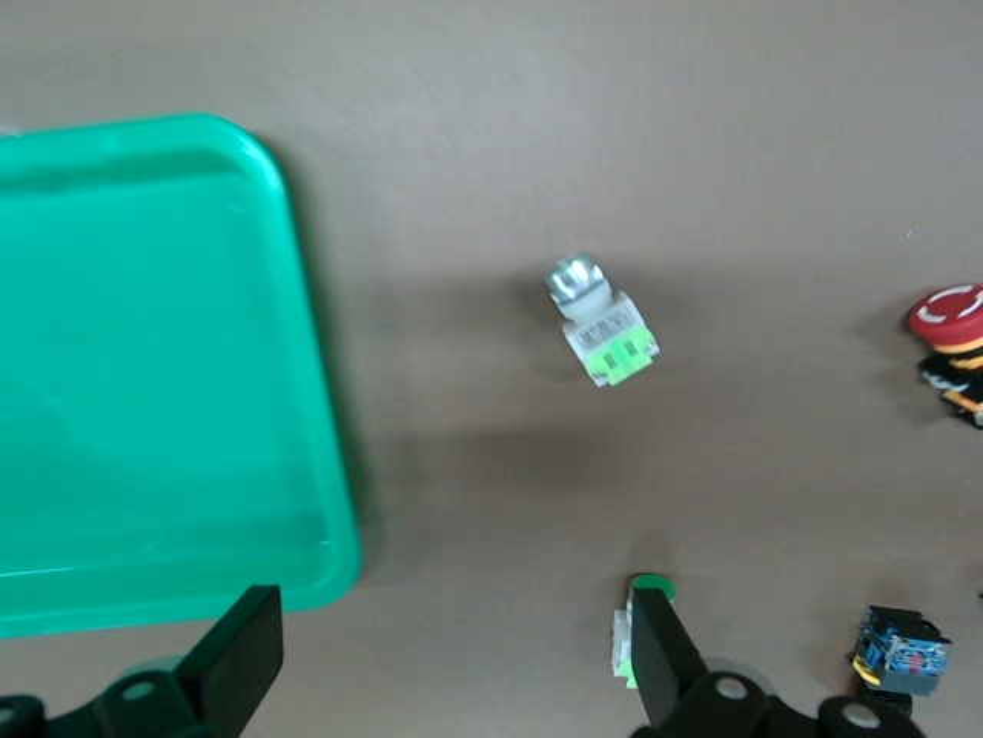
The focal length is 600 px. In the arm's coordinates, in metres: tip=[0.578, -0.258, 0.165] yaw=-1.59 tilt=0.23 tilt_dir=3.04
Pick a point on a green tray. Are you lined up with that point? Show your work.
Green tray: pixel (155, 369)
Where the gripper would land: (483, 390)
Offset right in the picture: about -0.182 m
Offset up in the picture: about 0.014 m
Picture right, in the arm's axes = (cos(yaw), sin(yaw)) = (cos(-1.59), sin(-1.59)) = (-0.019, -1.000)
Picture up, in the arm's axes = (-sin(yaw), cos(yaw)) = (1.000, -0.019)
Move = offset right * picture right + offset up * picture up = -0.182 * (-0.019, -1.000) + 0.014 * (1.000, -0.019) = (0.017, 0.182) m
Target = tip + move = (0.578, -0.258) + (0.017, 0.182) = (0.595, -0.076) m
Length of the move = sqrt(0.017^2 + 0.182^2) = 0.183 m
Lined up (within 0.02 m)? 0.183 >= 0.02, so no
